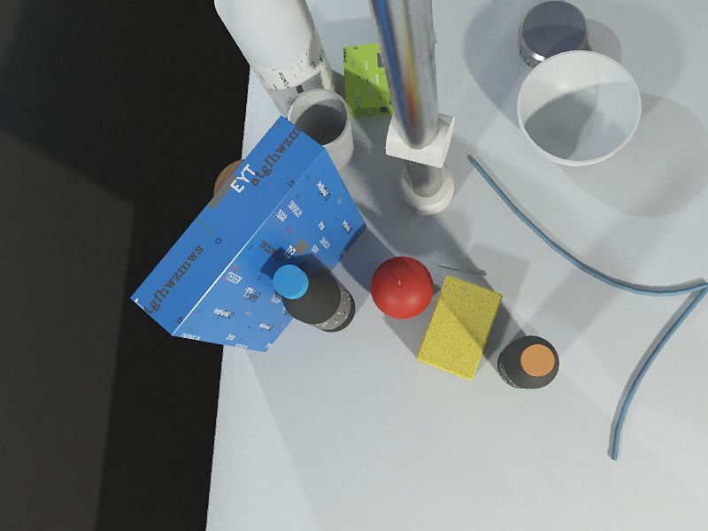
Query: What's the depth of the box located at 251,242 in this frame?
Result: 0.576 m
Query: Estimate the distance from the camera to the can located at 550,31.
Result: 0.834 m
Query: Which of the surface at 285,124 and the surface at 480,516 is at the greater distance from the camera?
Result: The surface at 480,516
Query: How far is the box located at 251,242 to the surface at 36,358?
Result: 0.420 m
Query: Out of the surface at 511,360 and the surface at 36,358, which is closer in?
Result: The surface at 511,360
Query: Between the surface at 314,228 and the surface at 334,117, which is at greater depth?
Result: The surface at 334,117
Query: what is distance of the surface at 642,333 to the camera
Result: 0.790 m
Query: For the log: distance between the can located at 550,31 and the surface at 480,516?
Result: 0.592 m
